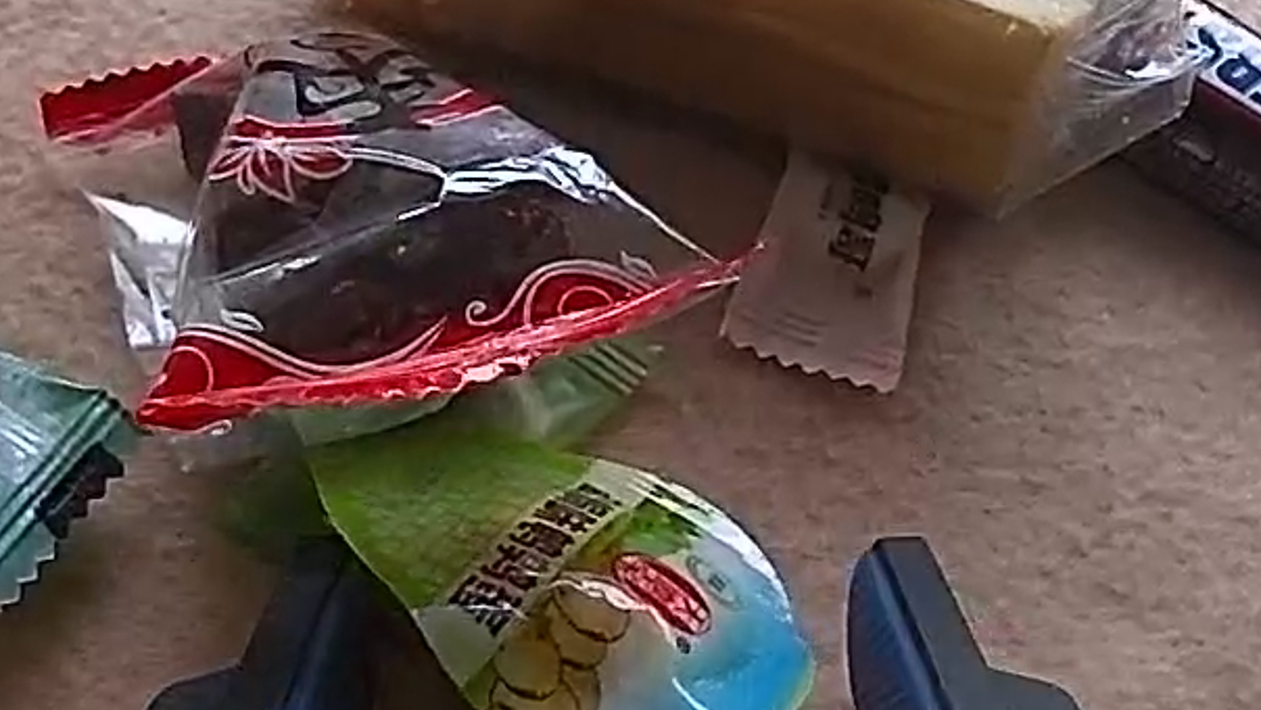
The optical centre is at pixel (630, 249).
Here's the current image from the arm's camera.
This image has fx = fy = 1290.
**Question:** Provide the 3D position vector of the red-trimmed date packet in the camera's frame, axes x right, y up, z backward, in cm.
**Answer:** (-2.0, -0.2, -10.9)

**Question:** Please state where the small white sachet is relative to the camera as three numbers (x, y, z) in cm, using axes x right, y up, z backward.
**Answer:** (2.7, -0.4, -15.9)

